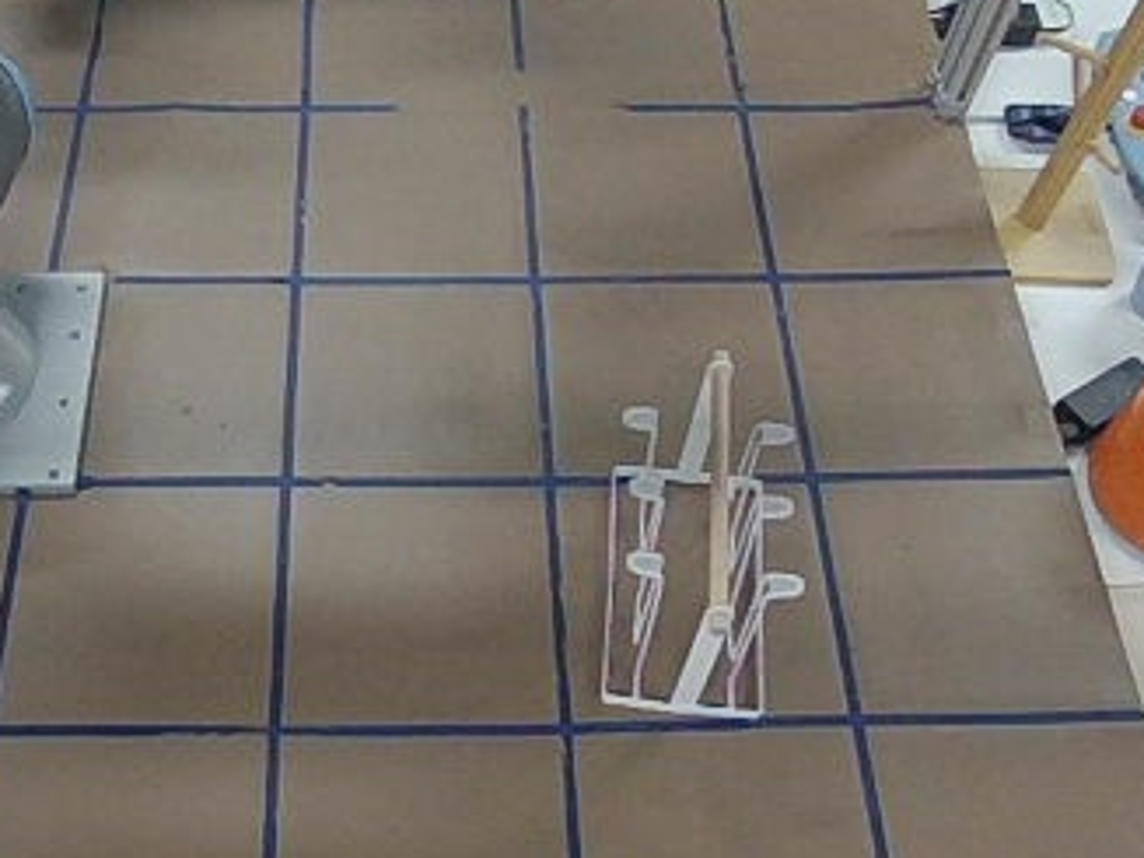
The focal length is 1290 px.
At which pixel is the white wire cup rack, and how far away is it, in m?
(683, 597), 1.121 m
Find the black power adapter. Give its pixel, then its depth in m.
(1079, 414), 1.260 m
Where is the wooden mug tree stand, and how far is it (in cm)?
(1061, 229), 140.7 cm
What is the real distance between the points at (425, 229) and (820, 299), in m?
0.403
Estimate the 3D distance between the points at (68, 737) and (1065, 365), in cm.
105.4
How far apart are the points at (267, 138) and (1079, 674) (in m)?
0.954
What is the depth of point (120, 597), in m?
1.122
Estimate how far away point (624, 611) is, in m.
1.109
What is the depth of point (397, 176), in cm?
136.7
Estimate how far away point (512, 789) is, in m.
1.036
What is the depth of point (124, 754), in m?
1.052
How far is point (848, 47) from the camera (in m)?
1.461
